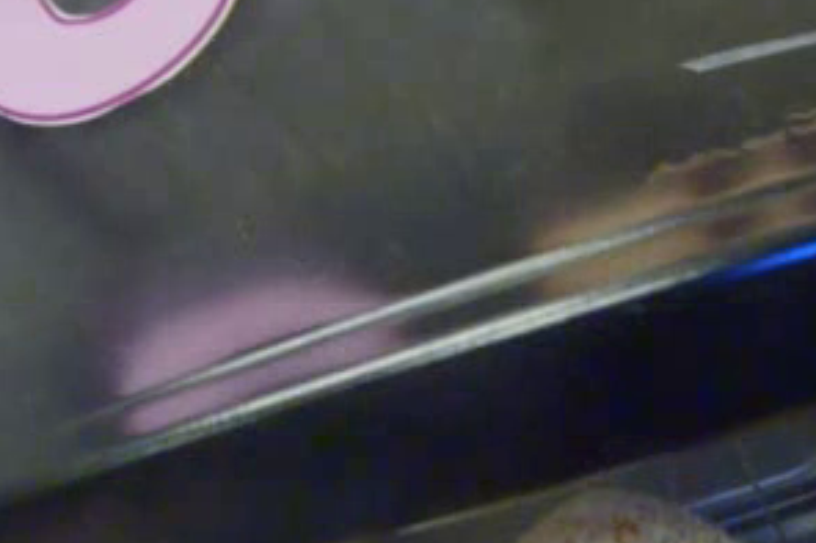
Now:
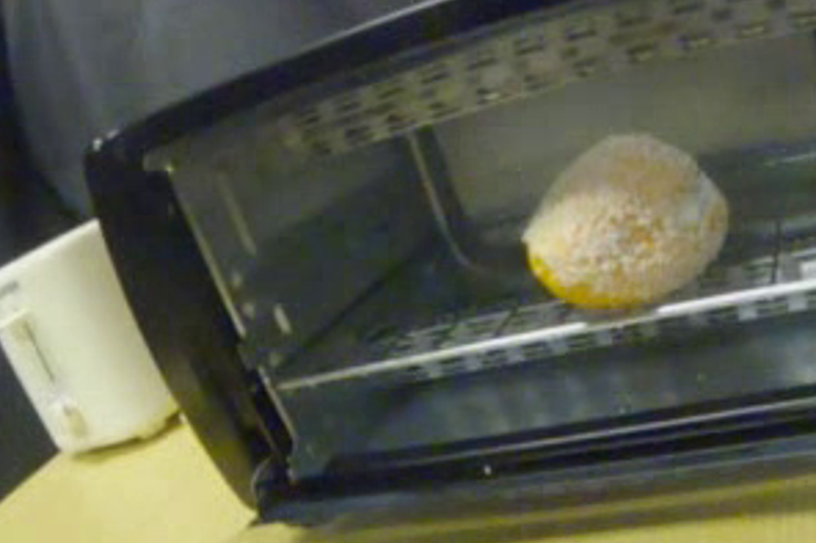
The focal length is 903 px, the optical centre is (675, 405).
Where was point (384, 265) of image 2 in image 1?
out of view
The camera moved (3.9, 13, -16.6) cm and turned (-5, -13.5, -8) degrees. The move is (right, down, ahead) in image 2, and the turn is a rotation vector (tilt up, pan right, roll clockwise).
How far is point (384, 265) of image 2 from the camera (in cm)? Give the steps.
Same point in image 1: out of view, so can't triangulate
Estimated depth ≈ 41.6 cm
